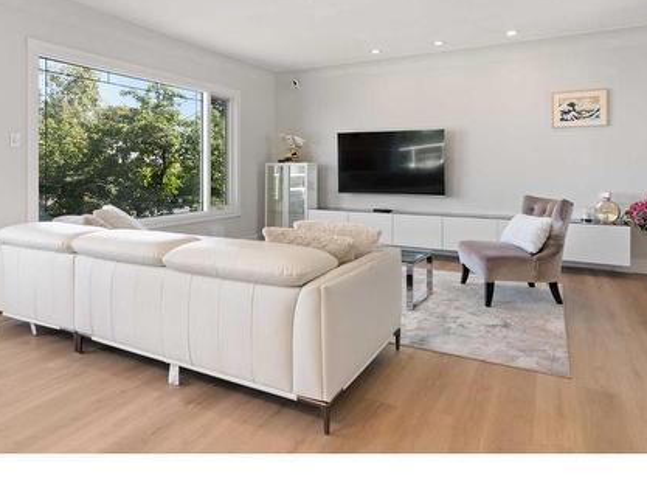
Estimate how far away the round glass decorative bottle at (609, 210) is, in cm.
438.7
